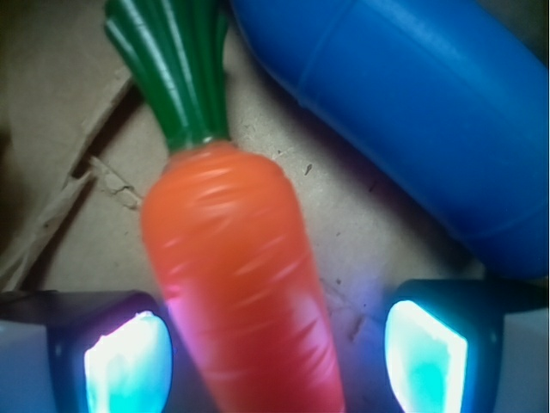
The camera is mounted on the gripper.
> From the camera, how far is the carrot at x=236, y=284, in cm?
Around 4 centimetres
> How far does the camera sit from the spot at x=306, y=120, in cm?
Around 7 centimetres
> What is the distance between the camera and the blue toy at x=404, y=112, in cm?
Around 5 centimetres
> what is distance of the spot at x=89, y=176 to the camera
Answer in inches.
Around 3 inches
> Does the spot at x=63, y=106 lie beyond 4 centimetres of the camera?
Yes
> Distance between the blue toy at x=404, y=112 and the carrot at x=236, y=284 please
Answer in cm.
Around 4 centimetres
